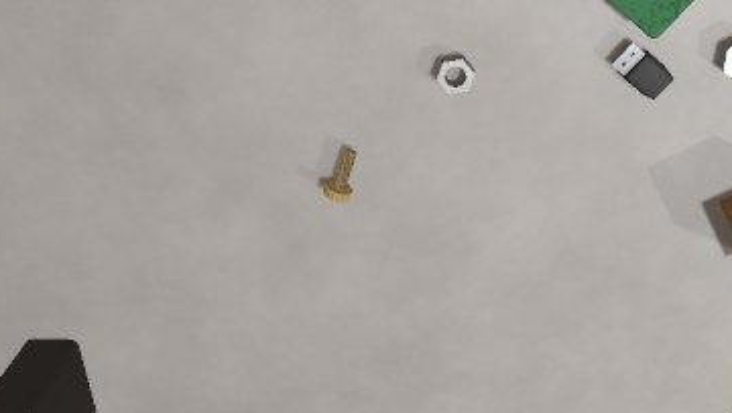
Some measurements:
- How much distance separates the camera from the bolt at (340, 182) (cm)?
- 44.4cm
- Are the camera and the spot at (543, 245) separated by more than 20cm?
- Yes
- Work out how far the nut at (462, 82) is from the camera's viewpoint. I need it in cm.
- 41.8cm
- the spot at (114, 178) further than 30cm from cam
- Yes
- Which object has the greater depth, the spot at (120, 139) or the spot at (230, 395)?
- The spot at (230, 395)
